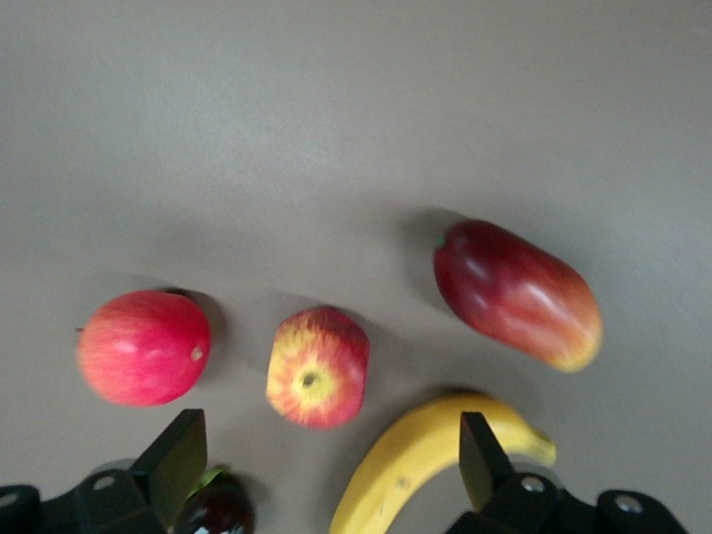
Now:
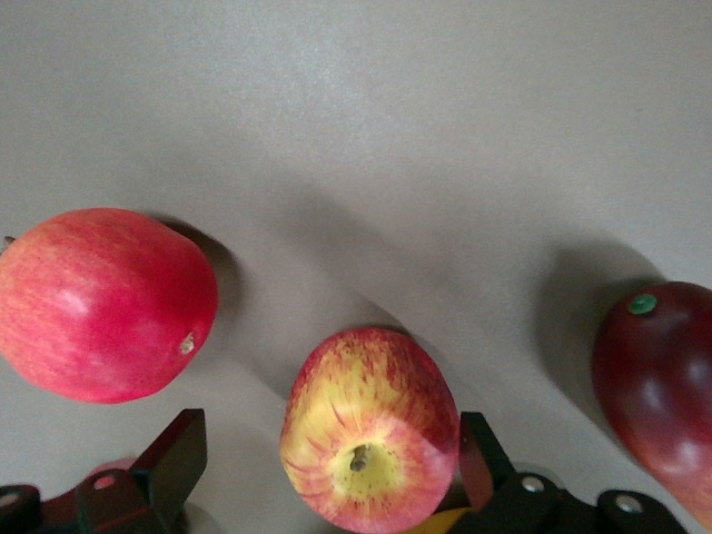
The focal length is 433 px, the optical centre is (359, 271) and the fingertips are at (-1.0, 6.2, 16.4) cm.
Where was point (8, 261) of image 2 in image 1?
[86, 335]
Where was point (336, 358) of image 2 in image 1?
[281, 331]
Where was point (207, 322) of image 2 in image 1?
[207, 339]
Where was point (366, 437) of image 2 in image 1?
[304, 365]
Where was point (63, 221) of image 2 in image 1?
[108, 306]
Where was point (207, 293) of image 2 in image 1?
[200, 322]
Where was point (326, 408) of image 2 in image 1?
[278, 357]
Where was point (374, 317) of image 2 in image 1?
[308, 304]
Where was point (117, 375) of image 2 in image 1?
[161, 382]
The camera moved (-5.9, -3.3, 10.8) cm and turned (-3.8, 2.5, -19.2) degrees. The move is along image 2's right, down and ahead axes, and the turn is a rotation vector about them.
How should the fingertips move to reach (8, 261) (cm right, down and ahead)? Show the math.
Match in image 1: (86, 335)
Lens distortion: small
Without the rotation = (86, 335) rotated by (3.8, -2.5, 19.2) degrees = (58, 209)
Parallax in y = 209 - 261 = -52 px
Pixels from centre = 209 - 271 = -62 px
Depth = (focal length * move down - pixels from centre * move ahead) / parallax = (433 * (-3.3) - (-62) * 10.8) / (-52) = (-1428.9 - (-669.6)) / (-52) = -759.3 / (-52) = 14.6 cm
Right of the camera: about -12.0 cm
Down from the camera: about -0.3 cm
Offset = (right, down, depth) - fingertips = (-12.0, -0.3, 14.6) - (-1.0, 6.2, 16.4) = (-11.0, -6.5, -1.8) cm
Between the fingers? no
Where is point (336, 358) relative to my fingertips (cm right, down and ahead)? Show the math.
Match in image 1: (281, 331)
Lens distortion: small
Without the rotation = (281, 331) rotated by (3.8, -2.5, 19.2) degrees = (251, 271)
Parallax in y = 271 - 358 = -87 px
Pixels from centre = 271 - 271 = 0 px
Depth = (focal length * move down - pixels from centre * move ahead) / parallax = (433 * (-3.3) - 0 * 10.8) / (-87) = (-1428.9 - 0) / (-87) = -1428.9 / (-87) = 16.4 cm
Right of the camera = (x - centre x) * depth / focal length = (336 - 359) * 16.4 / 433 = -0.9 cm
Down from the camera = (y - centre y) * depth / focal length = (358 - 271) * 16.4 / 433 = 3.3 cm
Offset = (right, down, depth) - fingertips = (-0.9, 3.3, 16.4) - (-1.0, 6.2, 16.4) = (0.1, -2.9, 0.0) cm
Between the fingers? no
